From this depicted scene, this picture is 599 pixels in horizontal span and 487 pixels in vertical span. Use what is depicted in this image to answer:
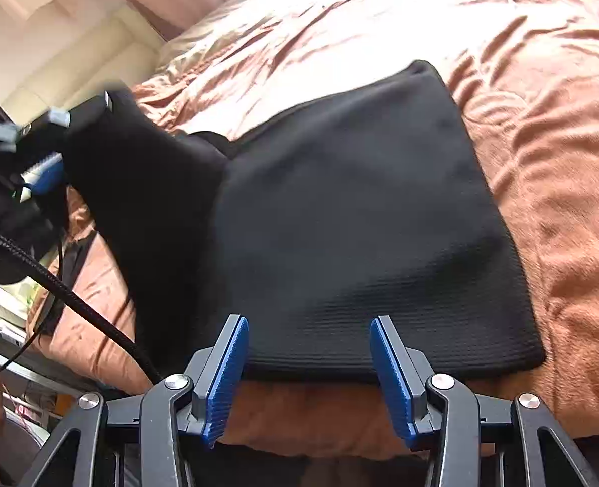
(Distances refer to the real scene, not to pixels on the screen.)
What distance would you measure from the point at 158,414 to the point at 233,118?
583mm

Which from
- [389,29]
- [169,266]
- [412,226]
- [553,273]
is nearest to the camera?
[553,273]

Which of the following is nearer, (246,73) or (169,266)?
(169,266)

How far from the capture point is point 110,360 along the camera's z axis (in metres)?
0.35

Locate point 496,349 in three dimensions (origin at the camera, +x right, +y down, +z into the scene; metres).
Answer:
(0.094, 0.051, 0.125)

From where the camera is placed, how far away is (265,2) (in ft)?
3.13

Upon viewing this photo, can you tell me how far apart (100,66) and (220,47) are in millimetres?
794

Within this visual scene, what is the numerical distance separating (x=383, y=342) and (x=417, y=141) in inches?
7.26

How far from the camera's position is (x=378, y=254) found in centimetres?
19.1

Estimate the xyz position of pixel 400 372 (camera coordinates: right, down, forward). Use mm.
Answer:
(30, 38, 85)

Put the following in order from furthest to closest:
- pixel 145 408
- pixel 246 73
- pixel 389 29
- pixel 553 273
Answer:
pixel 246 73 > pixel 389 29 > pixel 553 273 > pixel 145 408

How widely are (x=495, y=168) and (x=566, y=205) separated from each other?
0.06 meters

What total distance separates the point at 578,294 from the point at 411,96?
226 mm

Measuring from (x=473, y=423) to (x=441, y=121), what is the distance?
0.784 ft

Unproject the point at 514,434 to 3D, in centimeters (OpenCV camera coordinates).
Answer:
(5.6, 5.0, 5.8)

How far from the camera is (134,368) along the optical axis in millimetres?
318

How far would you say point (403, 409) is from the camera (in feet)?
0.24

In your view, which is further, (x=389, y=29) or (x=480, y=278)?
(x=389, y=29)

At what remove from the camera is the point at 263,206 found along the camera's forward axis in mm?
266

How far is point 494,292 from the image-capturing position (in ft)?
0.47

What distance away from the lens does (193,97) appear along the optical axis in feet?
2.56

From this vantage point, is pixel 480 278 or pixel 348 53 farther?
pixel 348 53

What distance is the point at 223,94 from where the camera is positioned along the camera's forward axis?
69.2 cm
